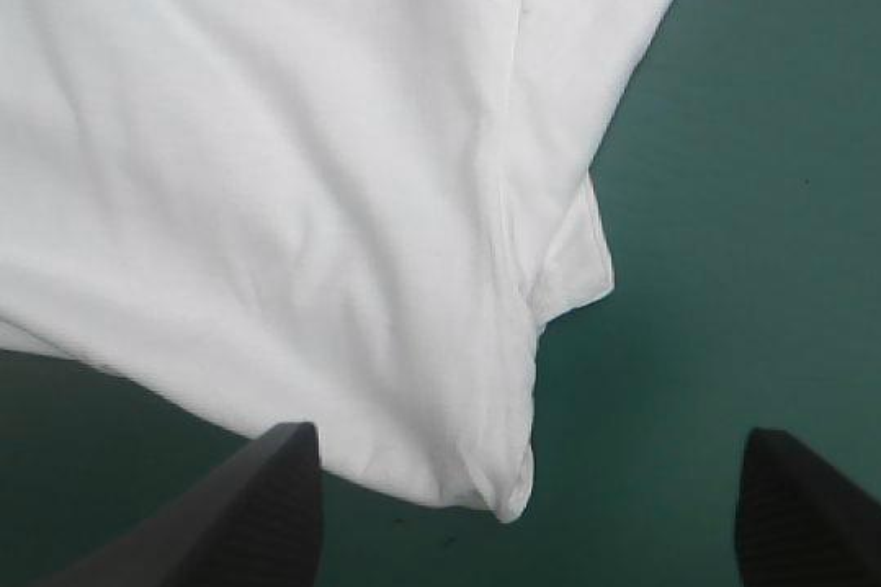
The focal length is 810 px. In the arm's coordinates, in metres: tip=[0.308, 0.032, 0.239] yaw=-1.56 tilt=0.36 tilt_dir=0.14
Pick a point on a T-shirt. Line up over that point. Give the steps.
T-shirt: at (295, 162)
Going straight down, the gripper lands at: (544, 362)
Gap right in the image: about -0.086 m
Gap up in the image: about 0.067 m
Image right, in the arm's axes = (cos(yaw), sin(yaw)) = (cos(-1.56), sin(-1.56)) = (0.011, -1.000)
Image up, in the arm's axes = (-sin(yaw), cos(yaw)) = (1.000, 0.011)
Move = gap right * image right + gap up * image up = -0.086 * (0.011, -1.000) + 0.067 * (1.000, 0.011) = (0.066, 0.087) m
New position = tip + move = (0.308, 0.032) + (0.066, 0.087) = (0.374, 0.119) m
Distance to move = sqrt(0.066^2 + 0.087^2) = 0.109 m
Lined up before moving (within 0.02 m)? 0.109 >= 0.02, so no
